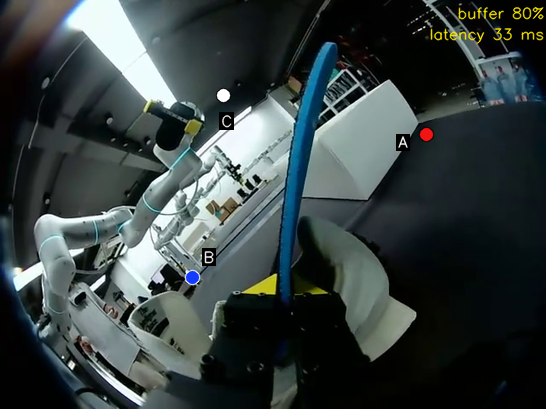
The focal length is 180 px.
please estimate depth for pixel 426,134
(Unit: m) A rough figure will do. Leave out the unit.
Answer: 0.3
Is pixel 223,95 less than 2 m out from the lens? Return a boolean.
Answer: False
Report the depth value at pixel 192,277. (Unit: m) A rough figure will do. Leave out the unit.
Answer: 1.8
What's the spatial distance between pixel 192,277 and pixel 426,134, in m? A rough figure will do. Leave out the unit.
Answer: 2.3
